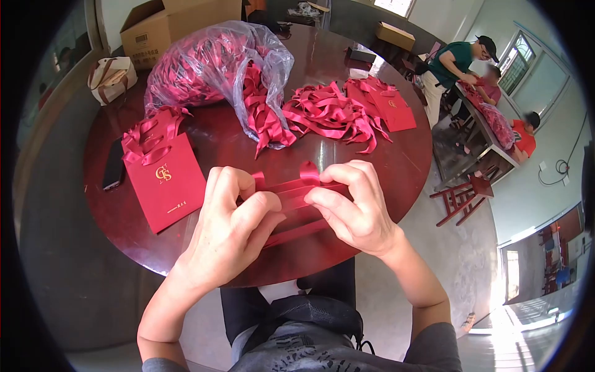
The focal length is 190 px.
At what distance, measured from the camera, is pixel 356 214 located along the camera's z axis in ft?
0.579

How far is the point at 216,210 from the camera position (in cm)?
14.3

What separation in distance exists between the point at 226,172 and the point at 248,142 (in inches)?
10.89

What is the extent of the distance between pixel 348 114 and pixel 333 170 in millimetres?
295

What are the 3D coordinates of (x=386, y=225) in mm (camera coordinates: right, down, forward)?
(96, 43, 209)

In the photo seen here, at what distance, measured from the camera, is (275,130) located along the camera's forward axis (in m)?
0.371

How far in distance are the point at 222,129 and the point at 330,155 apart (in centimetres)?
28.4

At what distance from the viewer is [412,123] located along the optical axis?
1.711 feet

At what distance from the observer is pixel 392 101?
0.511m

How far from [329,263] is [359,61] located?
840 millimetres

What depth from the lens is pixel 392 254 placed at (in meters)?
0.221

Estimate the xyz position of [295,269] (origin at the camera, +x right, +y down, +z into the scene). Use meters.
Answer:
(-0.016, 0.131, 0.292)

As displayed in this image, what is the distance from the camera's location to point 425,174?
437mm

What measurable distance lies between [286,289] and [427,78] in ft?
6.060

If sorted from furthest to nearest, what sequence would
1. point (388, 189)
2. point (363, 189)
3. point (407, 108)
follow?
point (407, 108) > point (388, 189) > point (363, 189)

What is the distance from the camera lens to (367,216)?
0.178 m

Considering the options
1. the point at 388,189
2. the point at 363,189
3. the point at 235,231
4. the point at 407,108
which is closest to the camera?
the point at 235,231

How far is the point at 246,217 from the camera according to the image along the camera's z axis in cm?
14.7

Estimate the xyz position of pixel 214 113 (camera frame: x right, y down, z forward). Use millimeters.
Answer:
(-232, -191, 421)

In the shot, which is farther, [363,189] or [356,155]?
[356,155]

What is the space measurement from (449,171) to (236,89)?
1891 millimetres

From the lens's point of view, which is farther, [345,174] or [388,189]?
[388,189]
